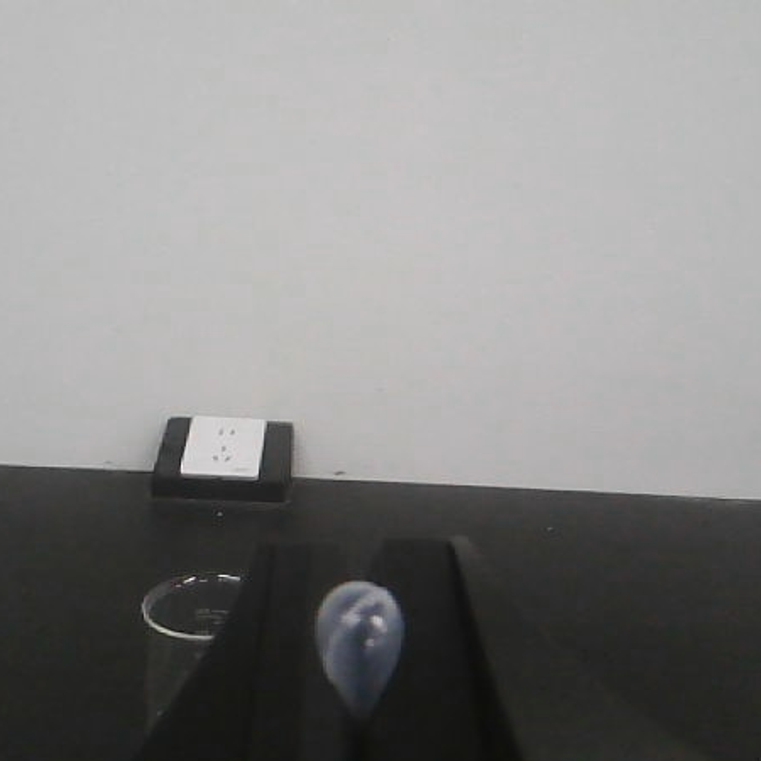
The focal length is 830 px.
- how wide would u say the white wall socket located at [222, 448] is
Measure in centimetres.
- 8.6 cm.
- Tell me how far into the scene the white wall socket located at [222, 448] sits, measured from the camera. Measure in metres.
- 0.926 m.
